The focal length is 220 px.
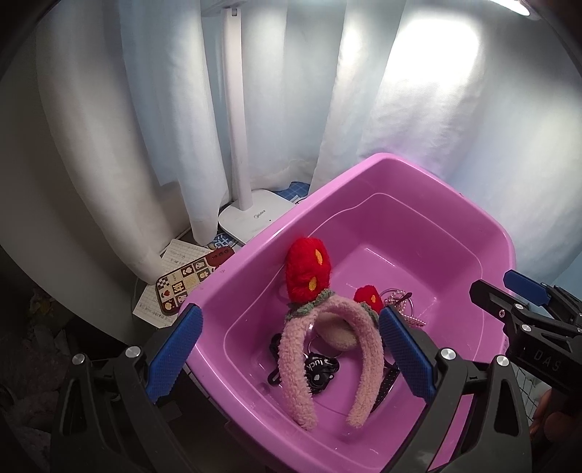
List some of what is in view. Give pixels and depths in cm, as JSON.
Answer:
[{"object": "pink tub", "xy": [364, 171], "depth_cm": 25.3}]

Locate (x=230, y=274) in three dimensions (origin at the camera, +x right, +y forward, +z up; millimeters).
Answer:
(-45, 161, -23)

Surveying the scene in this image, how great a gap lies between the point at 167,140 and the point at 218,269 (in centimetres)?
20.6

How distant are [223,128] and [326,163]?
18.7 cm

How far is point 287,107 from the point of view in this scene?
34.5cm

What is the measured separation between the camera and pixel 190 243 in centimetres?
40.5

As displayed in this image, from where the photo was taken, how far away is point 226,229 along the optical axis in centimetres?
41.1

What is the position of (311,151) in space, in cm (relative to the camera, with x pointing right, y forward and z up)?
(4.3, 45.0, 19.7)

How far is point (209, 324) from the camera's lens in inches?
6.28

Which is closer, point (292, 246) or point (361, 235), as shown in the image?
point (292, 246)

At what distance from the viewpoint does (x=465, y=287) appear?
0.263m

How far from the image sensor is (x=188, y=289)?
33.9 cm

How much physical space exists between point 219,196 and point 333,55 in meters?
0.318

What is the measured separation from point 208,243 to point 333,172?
0.873ft

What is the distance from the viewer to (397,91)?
8.20 inches

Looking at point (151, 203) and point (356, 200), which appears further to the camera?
point (151, 203)

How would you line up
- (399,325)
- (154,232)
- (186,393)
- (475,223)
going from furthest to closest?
(186,393) → (154,232) → (475,223) → (399,325)

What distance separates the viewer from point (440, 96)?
0.176 meters
